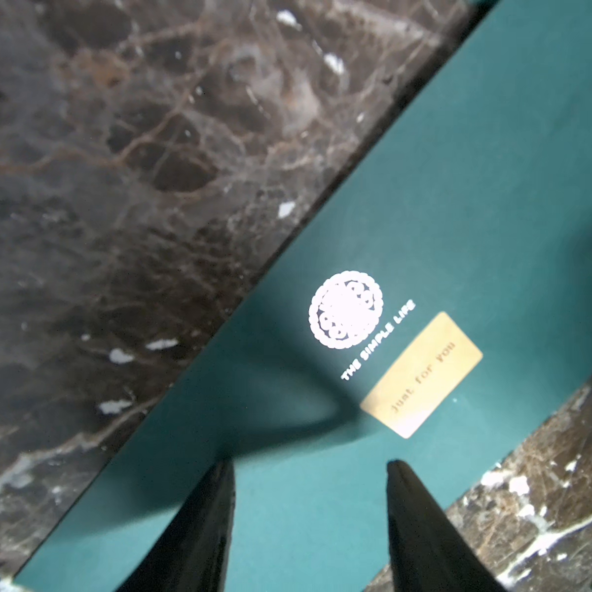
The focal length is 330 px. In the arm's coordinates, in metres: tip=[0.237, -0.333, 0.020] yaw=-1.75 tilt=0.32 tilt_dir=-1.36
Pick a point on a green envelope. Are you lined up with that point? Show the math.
Green envelope: at (543, 192)
Spot straight below the gripper: (298, 461)
Gap right in the picture ≈ 0.071 m
Gap up in the picture ≈ 0.072 m
Picture right, in the arm's axes = (cos(yaw), sin(yaw)) = (cos(-1.75), sin(-1.75)) = (-0.178, -0.984)
Picture up, in the arm's axes = (-sin(yaw), cos(yaw)) = (0.984, -0.178)
Move = gap right * picture right + gap up * picture up = 0.071 * (-0.178, -0.984) + 0.072 * (0.984, -0.178) = (0.058, -0.083) m
New position = tip + move = (0.237, -0.333) + (0.058, -0.083) = (0.295, -0.416) m
Length of the move = sqrt(0.058^2 + (-0.083)^2) = 0.101 m
Lined up (within 0.02 m)? 0.101 >= 0.02, so no
